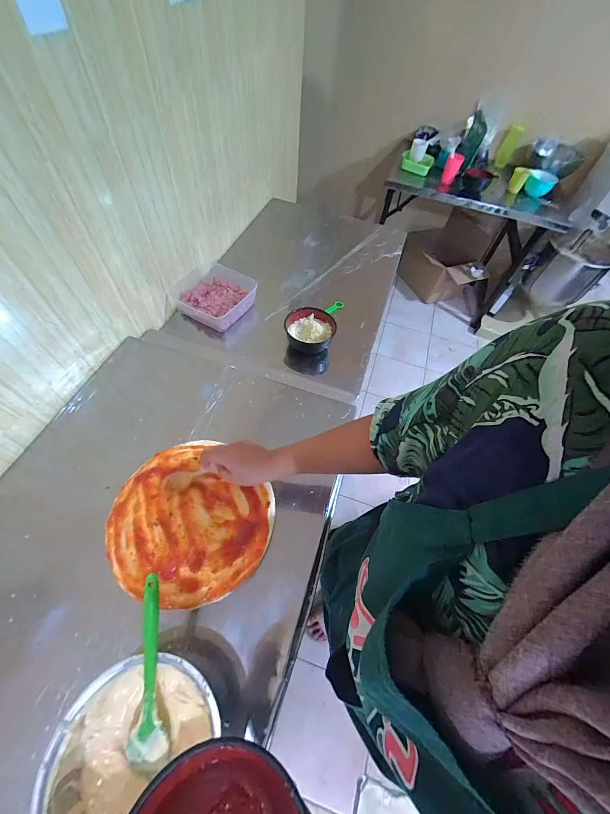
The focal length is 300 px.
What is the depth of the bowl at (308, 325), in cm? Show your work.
Opposite edges: (284, 328), (336, 328)
Physical size ≈ 15.3 cm
Size in the image = 336 − 284 = 52 px
Distance = focal length × physical size ÷ size in the image = 300 × 15.3 ÷ 52 = 88.3 cm
